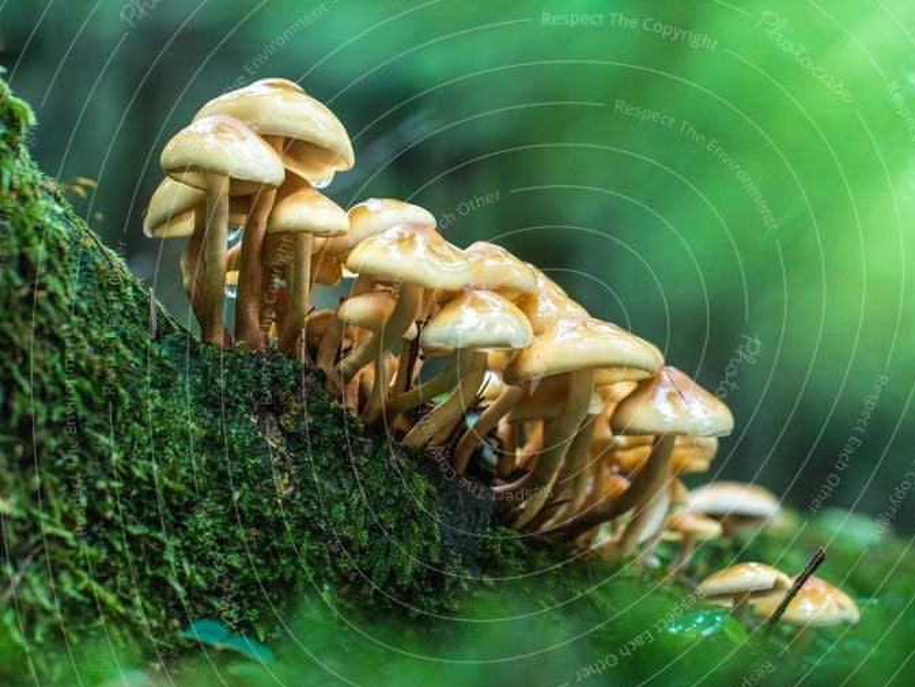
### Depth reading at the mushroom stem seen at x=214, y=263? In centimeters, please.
About 39.7 cm.

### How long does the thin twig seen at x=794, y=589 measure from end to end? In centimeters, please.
I make the thin twig seen at x=794, y=589 about 3.3 cm.

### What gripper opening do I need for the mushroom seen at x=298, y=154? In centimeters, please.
4.7 cm wide.

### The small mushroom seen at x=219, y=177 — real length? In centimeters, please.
close to 6.2 cm

